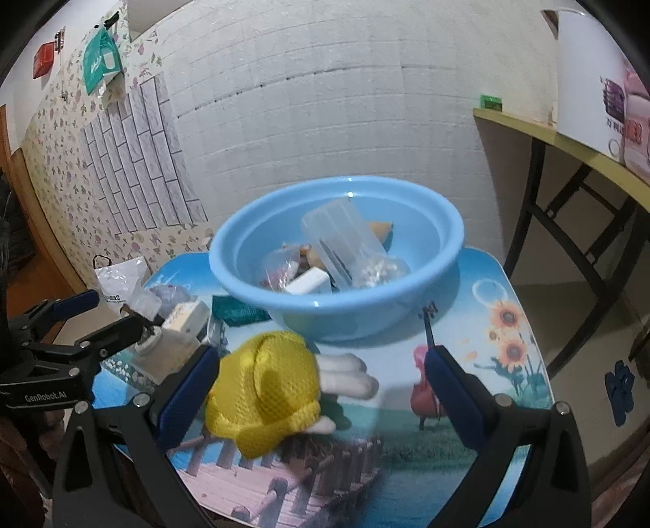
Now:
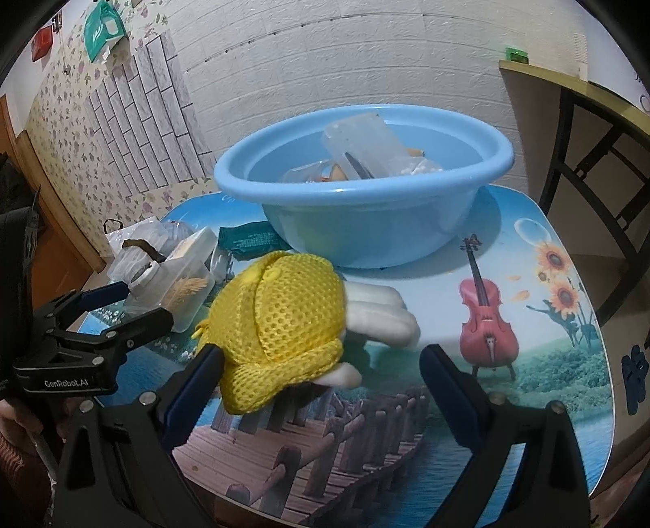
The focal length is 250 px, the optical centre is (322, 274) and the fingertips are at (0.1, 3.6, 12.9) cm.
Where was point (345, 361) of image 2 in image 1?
[323, 415]
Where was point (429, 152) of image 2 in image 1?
[397, 225]
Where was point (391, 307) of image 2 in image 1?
[354, 372]
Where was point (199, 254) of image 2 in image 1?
[195, 325]
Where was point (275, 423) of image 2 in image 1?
[267, 461]
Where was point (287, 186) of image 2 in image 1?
[272, 294]
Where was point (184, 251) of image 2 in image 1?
[181, 323]
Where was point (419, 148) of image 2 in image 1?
[388, 220]
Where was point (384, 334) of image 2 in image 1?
[349, 392]
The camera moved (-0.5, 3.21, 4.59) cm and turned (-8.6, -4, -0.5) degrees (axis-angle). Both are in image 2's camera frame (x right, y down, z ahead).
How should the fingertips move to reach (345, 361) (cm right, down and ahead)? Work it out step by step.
Same point in image 1: (323, 415)
Lens distortion: too large to triangulate
Estimated depth ≈ 15.0 cm
Right of the camera ≈ 1.4 cm
Down from the camera ≈ 5.5 cm
From the fingertips = (right, down, depth) − fingertips = (1.4, 5.5, 15.0) − (0.1, 3.6, 12.9) = (1.3, 1.9, 2.1) cm
Would closing now pinch that exact spot? no
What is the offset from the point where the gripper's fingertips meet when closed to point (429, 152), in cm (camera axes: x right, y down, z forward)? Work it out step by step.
Same point in image 1: (397, 225)
Lens distortion: too large to triangulate
Estimated depth ≈ 24.5 cm
Right of the camera ≈ 12.3 cm
Down from the camera ≈ -14.0 cm
From the fingertips = (right, down, depth) − fingertips = (12.3, -14.0, 24.5) − (0.1, 3.6, 12.9) = (12.2, -17.6, 11.6) cm
Would closing now pinch that exact spot? no
